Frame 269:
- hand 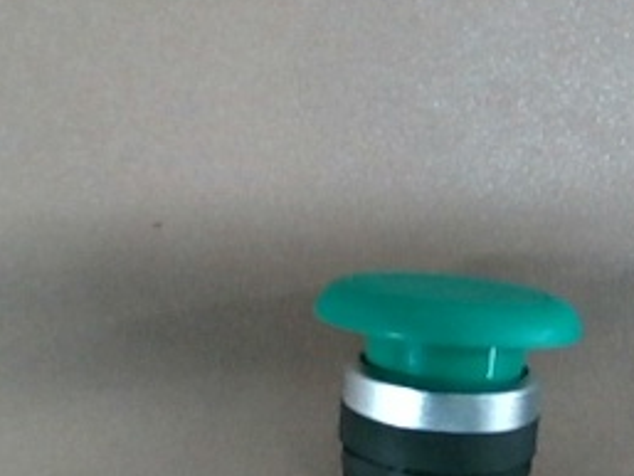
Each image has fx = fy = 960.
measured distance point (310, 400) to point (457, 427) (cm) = 5
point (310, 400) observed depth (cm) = 17
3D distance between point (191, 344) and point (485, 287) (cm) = 6
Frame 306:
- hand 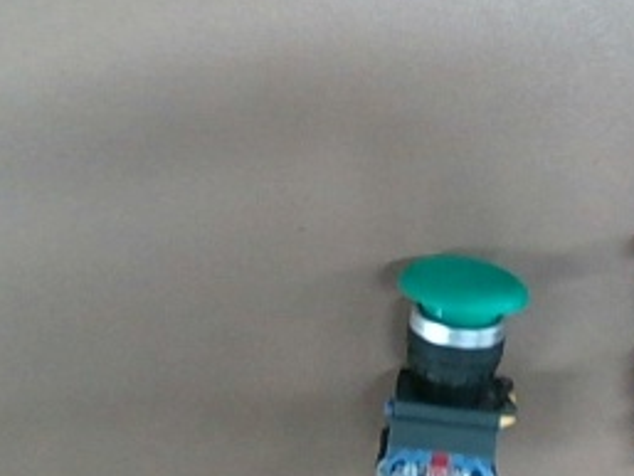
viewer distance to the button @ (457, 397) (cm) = 28
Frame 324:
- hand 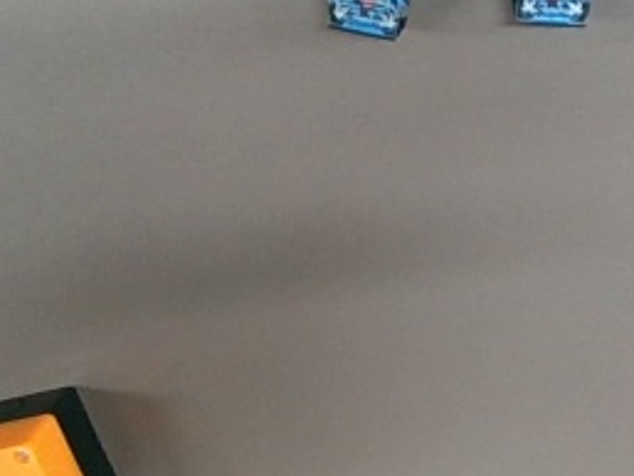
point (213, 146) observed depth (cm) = 51
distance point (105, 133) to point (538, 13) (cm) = 23
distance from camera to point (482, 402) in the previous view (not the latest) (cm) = 28
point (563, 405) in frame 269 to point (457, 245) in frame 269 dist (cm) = 3
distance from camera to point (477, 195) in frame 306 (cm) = 29
